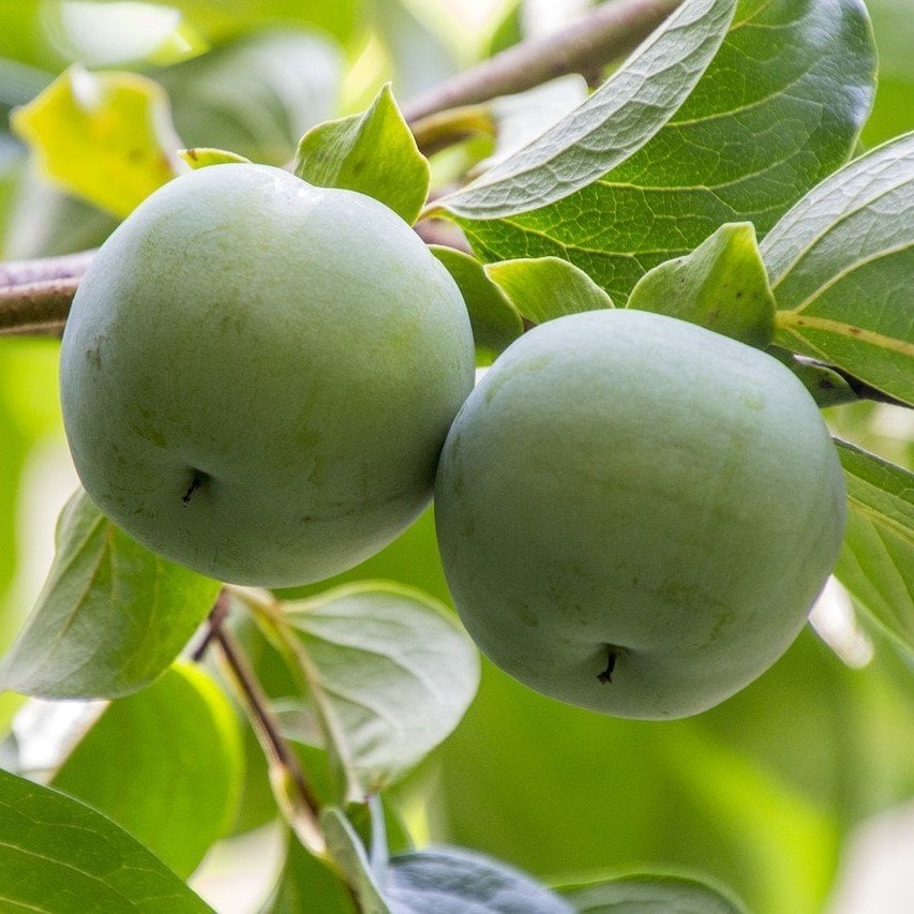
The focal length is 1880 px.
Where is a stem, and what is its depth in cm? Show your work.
Location: (270, 738)
Edge pixels: (216, 599), (321, 856)
Apparent span = sqrt((321 - 216)^2 + (856 - 599)^2) = 278 px
Actual span ≈ 5.0 cm
Depth = focal length * actual span / apparent span = 1880 * 5.0 / 278 = 33.8 cm
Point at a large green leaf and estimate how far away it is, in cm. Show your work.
Location: (852, 270)
Edge pixels: (848, 371), (858, 159)
Apparent span = sqrt((858 - 848)^2 + (371 - 159)^2) = 212 px
Actual span ≈ 2.9 cm
Depth = focal length * actual span / apparent span = 1880 * 2.9 / 212 = 25.7 cm
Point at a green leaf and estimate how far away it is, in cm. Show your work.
Location: (379, 678)
Edge pixels: (375, 582), (384, 785)
Apparent span = sqrt((384 - 375)^2 + (785 - 582)^2) = 203 px
Actual span ≈ 3.8 cm
Depth = focal length * actual span / apparent span = 1880 * 3.8 / 203 = 35.2 cm
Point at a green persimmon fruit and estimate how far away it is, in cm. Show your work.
Location: (263, 376)
Edge pixels: (240, 582), (282, 170)
Apparent span = sqrt((282 - 240)^2 + (582 - 170)^2) = 414 px
Actual span ≈ 5.3 cm
Depth = focal length * actual span / apparent span = 1880 * 5.3 / 414 = 24.1 cm
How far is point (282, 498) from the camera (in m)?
0.243
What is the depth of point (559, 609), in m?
0.237
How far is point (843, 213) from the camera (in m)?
0.256
